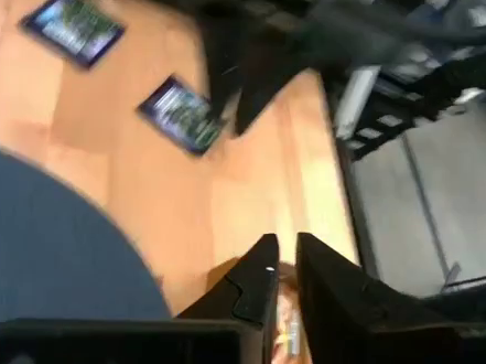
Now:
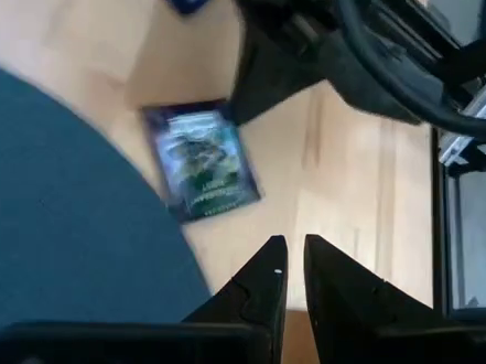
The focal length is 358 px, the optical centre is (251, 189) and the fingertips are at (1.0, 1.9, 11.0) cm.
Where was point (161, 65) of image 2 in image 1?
[75, 110]
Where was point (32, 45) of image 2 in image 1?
out of view
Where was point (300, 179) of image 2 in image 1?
[210, 173]
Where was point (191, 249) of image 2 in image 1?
[137, 254]
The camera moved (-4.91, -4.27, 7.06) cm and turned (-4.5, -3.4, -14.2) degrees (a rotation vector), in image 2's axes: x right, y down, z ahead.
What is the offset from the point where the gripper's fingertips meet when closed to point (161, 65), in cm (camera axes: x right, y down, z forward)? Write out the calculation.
Match in image 1: (75, 110)
Lens distortion: small
With the camera's turn undone = (75, 110) rotated by (4.5, 3.4, 14.2) degrees = (124, 44)
Disparity in x = 124 - 161 = -37 px
Pixels from centre = 124 - 251 = -127 px
Depth = (focal length * move right - pixels from centre * move ahead) / disparity = (358 * (-4.91) - (-127) * 7.06) / (-37) = (-1757.78 - (-896.62)) / (-37) = -861.16 / (-37) = 23.3 cm
Right of the camera = (x - centre x) * depth / focal length = (161 - 251) * 23.3 / 358 = -5.9 cm
Down from the camera = (y - centre y) * depth / focal length = (65 - 189) * 23.3 / 358 = -8.1 cm
Offset = (right, down, depth) - fingertips = (-5.9, -8.1, 23.3) - (1.0, 1.9, 11.0) = (-6.9, -10.0, 12.3) cm
If I closed now, would that point be between the fingertips? no
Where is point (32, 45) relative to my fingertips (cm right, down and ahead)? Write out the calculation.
Match in image 1: out of view, so can't triangulate
Depth by eye ≈ 18.7 cm
Right of the camera ≈ -11.6 cm
Down from the camera ≈ -7.6 cm
Offset = (right, down, depth) - fingertips = (-11.6, -7.6, 18.7) - (1.0, 1.9, 11.0) = (-12.6, -9.5, 7.7) cm
If I closed now, would that point be between the fingertips? no
